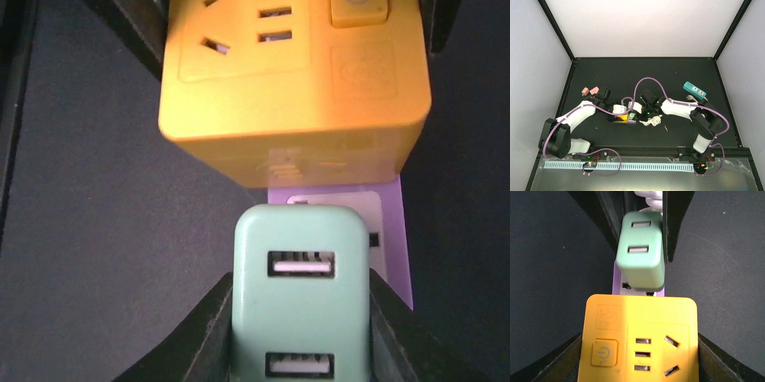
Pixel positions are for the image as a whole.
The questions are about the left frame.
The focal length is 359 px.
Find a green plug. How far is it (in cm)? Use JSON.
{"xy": [302, 282], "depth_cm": 6.6}
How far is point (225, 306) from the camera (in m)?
0.07
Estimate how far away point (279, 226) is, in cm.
6.9
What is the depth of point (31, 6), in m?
0.22
